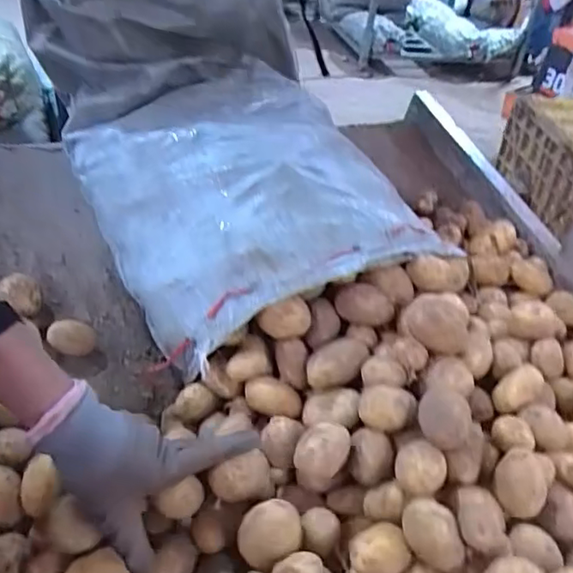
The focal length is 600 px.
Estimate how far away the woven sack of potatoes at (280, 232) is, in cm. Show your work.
Opposite edges: (124, 285), (379, 169)
Physical span ≈ 32.4 cm
Span in pixels = √((379 − 124)² + (285 − 169)²) = 280 px
Distance from the camera = focal length × physical span ÷ span in pixels = 600 × 32.4 ÷ 280 = 69.4 cm
